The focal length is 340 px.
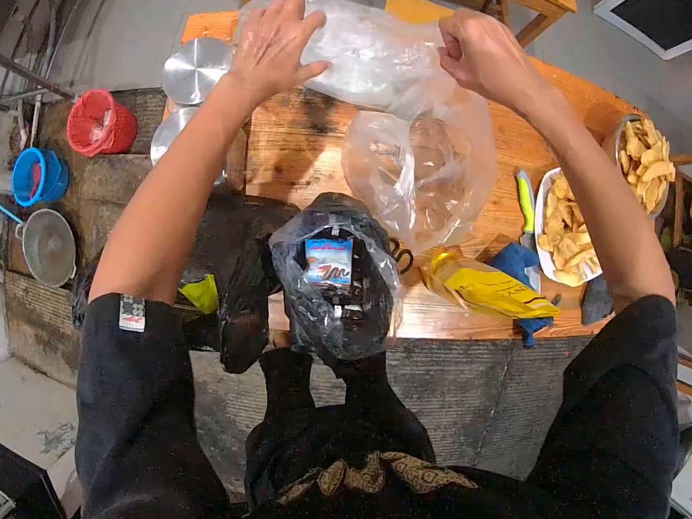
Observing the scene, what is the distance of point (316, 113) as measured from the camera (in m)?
0.535

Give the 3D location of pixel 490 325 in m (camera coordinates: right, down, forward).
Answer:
(0.276, 0.128, 0.592)

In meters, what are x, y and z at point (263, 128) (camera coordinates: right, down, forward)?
(-0.139, -0.221, 0.524)

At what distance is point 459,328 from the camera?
583 millimetres

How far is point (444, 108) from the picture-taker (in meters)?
0.362

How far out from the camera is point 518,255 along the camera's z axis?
1.876ft

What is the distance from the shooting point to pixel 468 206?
0.338 m

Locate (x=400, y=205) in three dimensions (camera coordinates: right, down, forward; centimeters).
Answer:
(5.0, -4.9, 30.5)

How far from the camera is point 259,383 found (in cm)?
129.5

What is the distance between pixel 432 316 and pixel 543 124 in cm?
40.2

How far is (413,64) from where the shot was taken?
35.4 cm

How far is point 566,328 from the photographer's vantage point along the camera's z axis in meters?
0.624

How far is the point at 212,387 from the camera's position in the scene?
1298 millimetres
